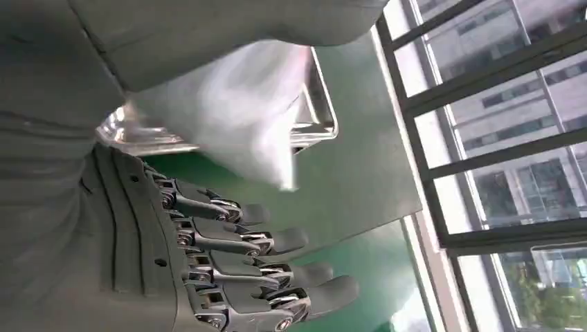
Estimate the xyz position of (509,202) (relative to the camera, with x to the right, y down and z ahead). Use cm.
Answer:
(169.4, 27.0, 233.0)

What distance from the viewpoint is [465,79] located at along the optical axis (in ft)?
7.976

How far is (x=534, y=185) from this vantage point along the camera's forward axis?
2.224m

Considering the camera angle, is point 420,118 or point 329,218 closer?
point 329,218

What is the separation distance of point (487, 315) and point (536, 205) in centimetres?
99.3

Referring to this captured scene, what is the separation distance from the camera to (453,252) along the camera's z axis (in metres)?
2.542

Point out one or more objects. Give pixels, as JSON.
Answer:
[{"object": "parcel", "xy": [236, 111]}]

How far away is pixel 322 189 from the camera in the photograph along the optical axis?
0.420m

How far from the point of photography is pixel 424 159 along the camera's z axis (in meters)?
2.693

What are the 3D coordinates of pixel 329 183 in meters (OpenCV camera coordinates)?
(0.051, 0.023, 0.437)

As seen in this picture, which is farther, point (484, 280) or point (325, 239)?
point (484, 280)

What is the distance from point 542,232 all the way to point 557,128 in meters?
0.764

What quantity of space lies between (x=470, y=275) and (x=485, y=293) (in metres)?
0.170

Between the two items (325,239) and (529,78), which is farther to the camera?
(529,78)

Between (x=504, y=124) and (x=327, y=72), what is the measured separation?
2424 millimetres

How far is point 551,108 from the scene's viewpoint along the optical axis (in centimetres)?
215.0

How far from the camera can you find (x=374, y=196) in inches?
20.68

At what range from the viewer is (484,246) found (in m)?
2.394
